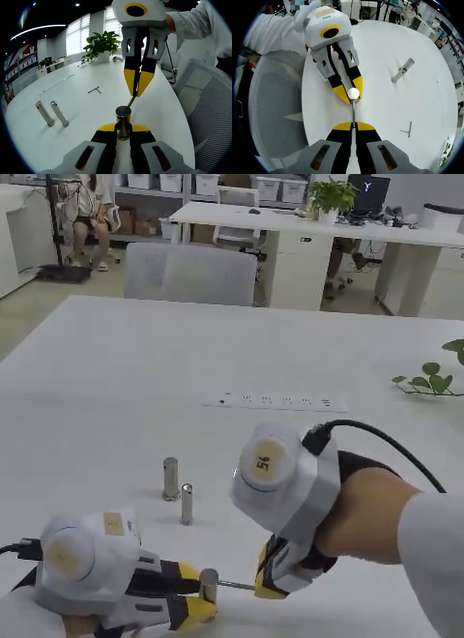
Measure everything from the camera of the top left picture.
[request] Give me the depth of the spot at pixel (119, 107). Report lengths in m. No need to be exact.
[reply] Approximately 0.10 meters.
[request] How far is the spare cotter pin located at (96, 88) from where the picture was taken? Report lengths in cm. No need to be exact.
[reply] Approximately 28 centimeters.
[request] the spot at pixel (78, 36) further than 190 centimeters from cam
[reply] Yes.
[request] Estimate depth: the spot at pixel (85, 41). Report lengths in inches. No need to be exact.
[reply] Approximately 102 inches.
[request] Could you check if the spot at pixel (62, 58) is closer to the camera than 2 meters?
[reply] No.
